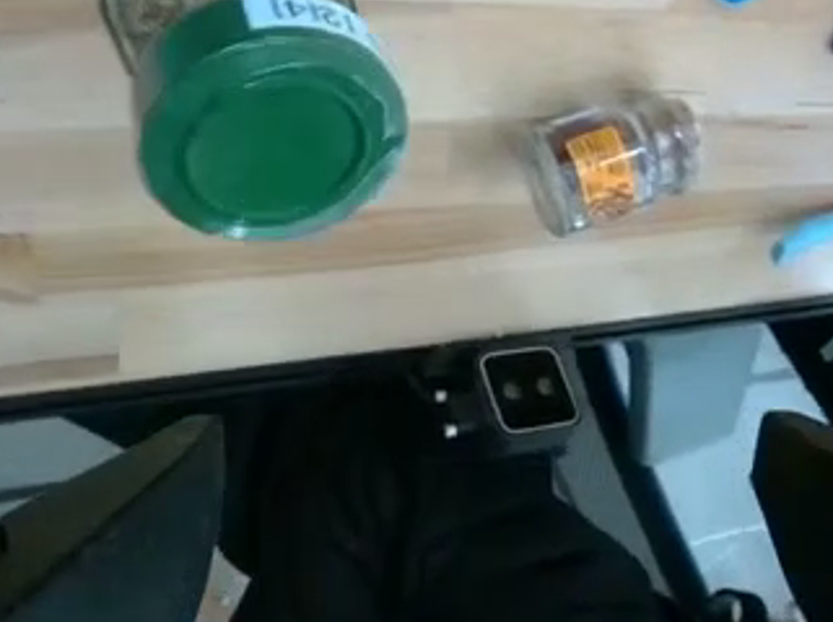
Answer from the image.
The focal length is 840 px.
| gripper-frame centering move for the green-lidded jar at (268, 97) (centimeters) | 3 left; 4 up |
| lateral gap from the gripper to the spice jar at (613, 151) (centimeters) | 6 right |
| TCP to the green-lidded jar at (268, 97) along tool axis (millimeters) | 35 |
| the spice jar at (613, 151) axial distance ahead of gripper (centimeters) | 19 |
